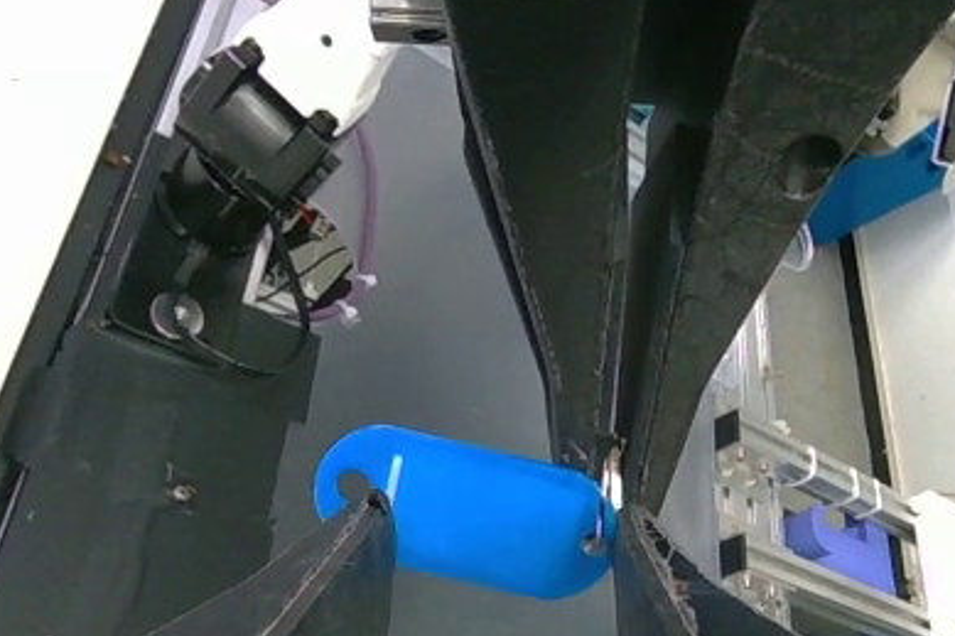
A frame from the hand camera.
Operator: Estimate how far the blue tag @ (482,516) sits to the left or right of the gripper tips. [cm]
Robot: Left: 0.2 centimeters.
